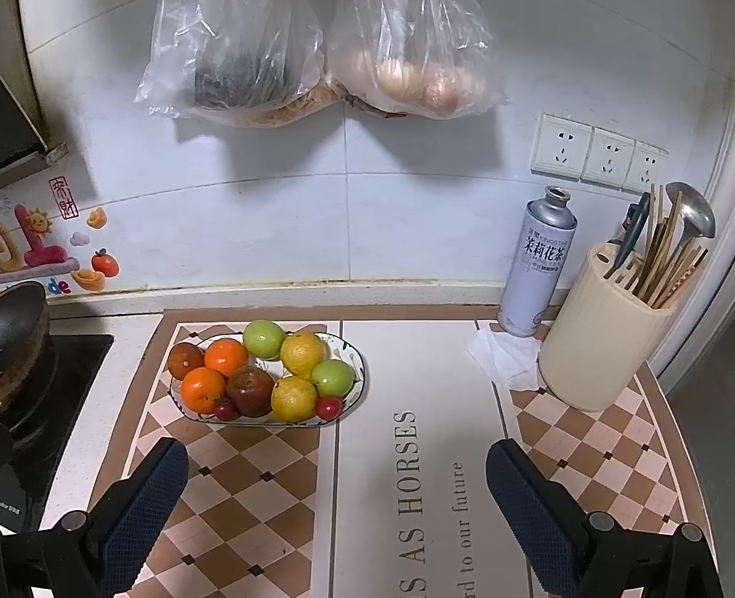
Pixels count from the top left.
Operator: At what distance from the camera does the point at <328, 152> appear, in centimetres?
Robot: 47.2 centimetres
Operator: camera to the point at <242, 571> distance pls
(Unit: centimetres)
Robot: 31.2 centimetres
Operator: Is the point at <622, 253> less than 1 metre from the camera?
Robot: yes
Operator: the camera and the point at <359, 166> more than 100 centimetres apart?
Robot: no
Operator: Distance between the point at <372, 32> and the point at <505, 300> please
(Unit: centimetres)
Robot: 44.5 centimetres
